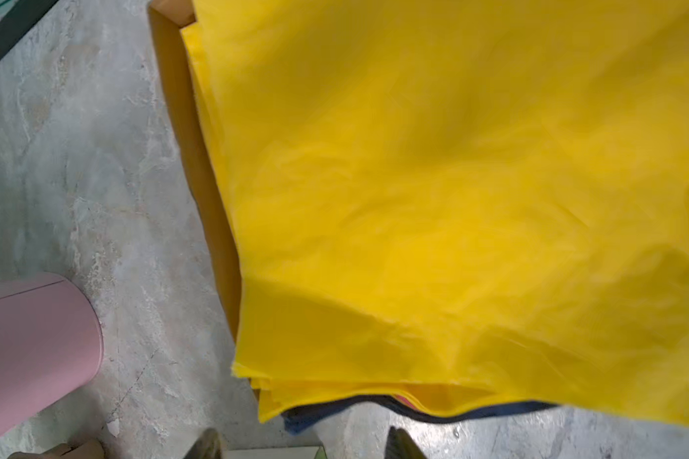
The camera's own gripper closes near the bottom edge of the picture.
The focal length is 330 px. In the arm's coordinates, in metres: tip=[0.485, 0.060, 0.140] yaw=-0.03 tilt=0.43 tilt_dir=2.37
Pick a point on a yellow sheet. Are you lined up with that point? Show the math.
Yellow sheet: pixel (474, 135)
Spot straight below the gripper: (349, 334)
Error right in the picture ≈ 0.050 m
Error up in the picture ≈ 0.090 m
Picture right, in the arm's axes = (cos(yaw), sin(yaw)) = (cos(-0.03), sin(-0.03)) = (1.000, -0.030)
Picture up, in the arm's axes = (-sin(yaw), cos(yaw)) = (0.030, 1.000)
Move = error right · picture right + error up · picture up = 0.050 · (1.000, -0.030) + 0.090 · (0.030, 1.000) = (0.053, 0.088) m
Goal = tip + move = (0.485, 0.060) + (0.053, 0.088) = (0.538, 0.148) m
Length of the move = √(0.053² + 0.088²) = 0.103 m
Lined up (within 0.02 m)? 0.103 ≥ 0.02, so no
